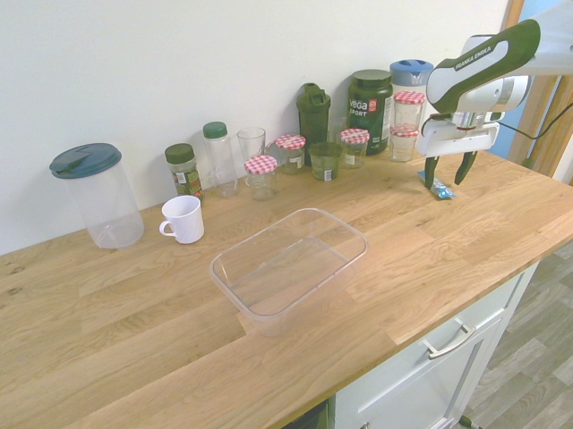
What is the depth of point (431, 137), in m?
0.783
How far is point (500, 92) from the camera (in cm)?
63.2
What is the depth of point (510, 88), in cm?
62.8
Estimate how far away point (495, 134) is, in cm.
82.2
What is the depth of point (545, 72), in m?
0.494
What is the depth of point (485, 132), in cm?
81.9
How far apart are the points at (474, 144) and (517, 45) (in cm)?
37.1
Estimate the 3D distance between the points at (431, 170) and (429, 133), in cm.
10.5
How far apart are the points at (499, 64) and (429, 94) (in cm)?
16.4
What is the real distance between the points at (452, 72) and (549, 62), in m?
0.163
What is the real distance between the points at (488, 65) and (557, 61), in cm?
9.1
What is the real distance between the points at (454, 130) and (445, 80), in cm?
19.0
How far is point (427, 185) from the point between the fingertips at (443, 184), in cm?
4.9
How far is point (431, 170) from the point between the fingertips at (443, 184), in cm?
8.0
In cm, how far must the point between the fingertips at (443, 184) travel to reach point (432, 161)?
9.9
